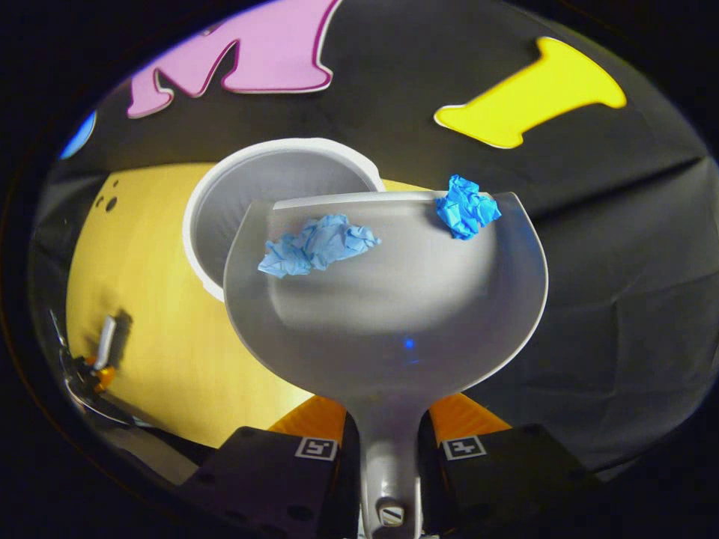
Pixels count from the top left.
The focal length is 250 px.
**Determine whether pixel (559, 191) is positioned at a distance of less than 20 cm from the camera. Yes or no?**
no

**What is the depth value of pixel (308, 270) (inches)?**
6.3 in

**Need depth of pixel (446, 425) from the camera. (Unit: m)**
0.075 m

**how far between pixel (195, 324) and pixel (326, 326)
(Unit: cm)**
39.2 cm

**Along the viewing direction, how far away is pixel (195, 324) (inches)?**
15.0 in

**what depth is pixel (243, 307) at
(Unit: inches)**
5.1 in

